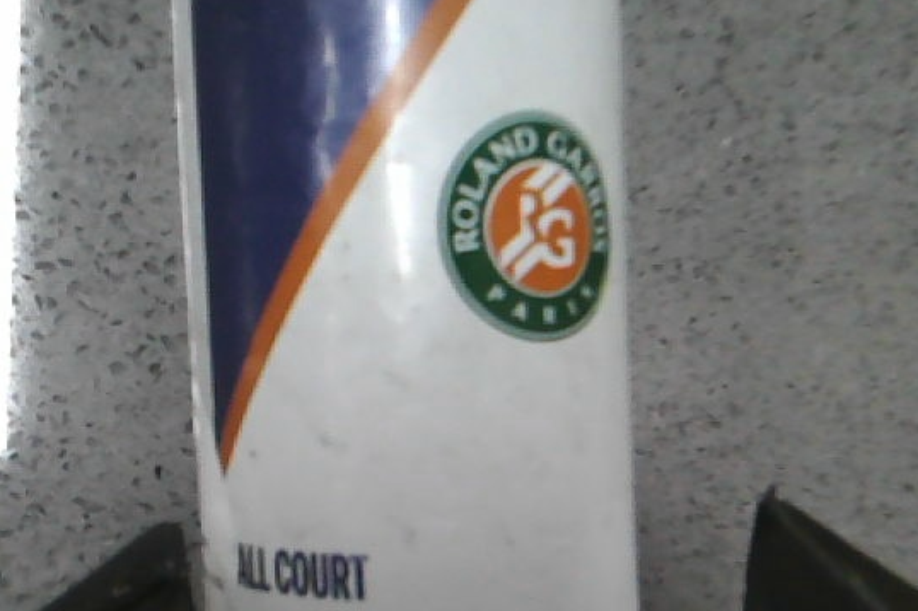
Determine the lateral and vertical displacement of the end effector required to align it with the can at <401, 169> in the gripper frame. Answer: Left by 1.0 cm and up by 5.5 cm
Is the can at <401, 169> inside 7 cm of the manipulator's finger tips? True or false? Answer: True
